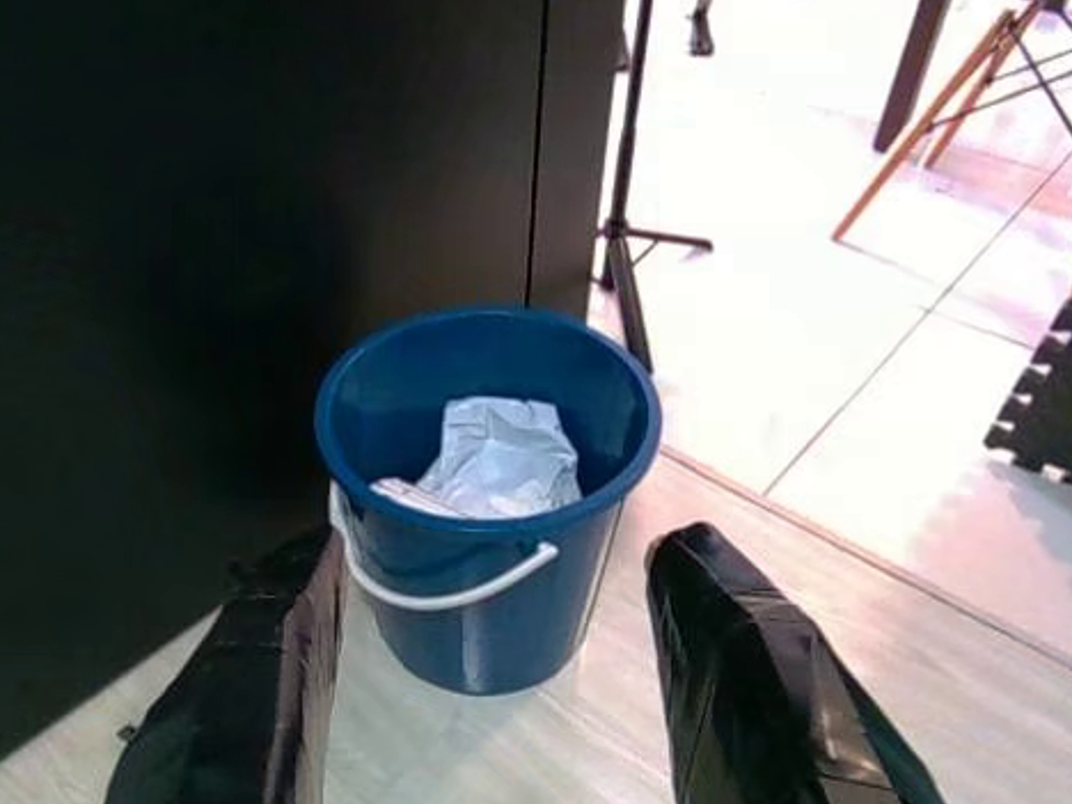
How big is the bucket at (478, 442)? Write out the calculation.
Real size ≈ 35.0 cm
Endpoints: (396, 653), (531, 310)
Size in the image = √((531 − 396)² + (653 − 310)²) = 369 px
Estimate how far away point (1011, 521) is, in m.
1.02
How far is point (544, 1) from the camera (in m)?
0.90
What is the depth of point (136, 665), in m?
0.92
